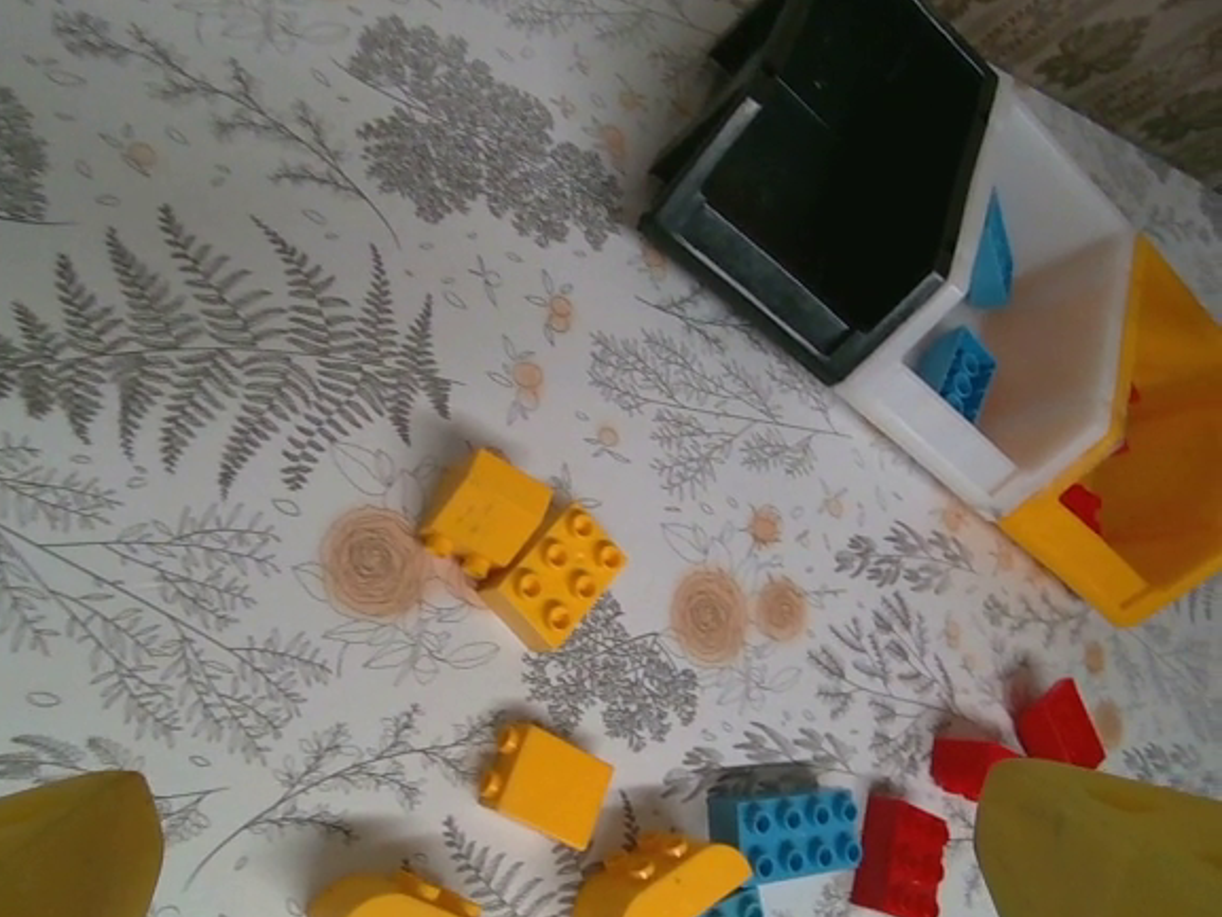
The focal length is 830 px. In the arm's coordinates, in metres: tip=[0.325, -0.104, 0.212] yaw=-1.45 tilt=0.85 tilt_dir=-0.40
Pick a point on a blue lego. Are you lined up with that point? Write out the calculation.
Blue lego: pixel (805, 833)
Spot straight below the gripper: (259, 755)
Offset right in the picture ≈ 0.213 m
Offset up in the picture ≈ -0.037 m
Picture right, in the arm's axes = (cos(yaw), sin(yaw)) = (cos(-1.45), sin(-1.45)) = (0.121, -0.993)
Picture up, in the arm's axes = (-sin(yaw), cos(yaw)) = (0.993, 0.121)
Move = offset right * picture right + offset up * picture up = 0.213 * (0.121, -0.993) + (-0.037) * (0.993, 0.121) = (-0.011, -0.216) m
New position = tip + move = (0.325, -0.104) + (-0.011, -0.216) = (0.314, -0.320) m
Length of the move = sqrt((-0.011)^2 + (-0.216)^2) = 0.216 m
Lined up (within 0.02 m)? 0.216 >= 0.02, so no
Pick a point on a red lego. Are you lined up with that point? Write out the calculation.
Red lego: pixel (905, 839)
Spot straight below the gripper: (259, 755)
Offset right in the picture ≈ 0.273 m
Offset up in the picture ≈ -0.044 m
Picture right, in the arm's axes = (cos(yaw), sin(yaw)) = (cos(-1.45), sin(-1.45)) = (0.121, -0.993)
Picture up, in the arm's axes = (-sin(yaw), cos(yaw)) = (0.993, 0.121)
Move = offset right * picture right + offset up * picture up = 0.273 * (0.121, -0.993) + (-0.044) * (0.993, 0.121) = (-0.011, -0.276) m
New position = tip + move = (0.325, -0.104) + (-0.011, -0.276) = (0.314, -0.380) m
Length of the move = sqrt((-0.011)^2 + (-0.276)^2) = 0.276 m
Lined up (within 0.02 m)? 0.276 >= 0.02, so no
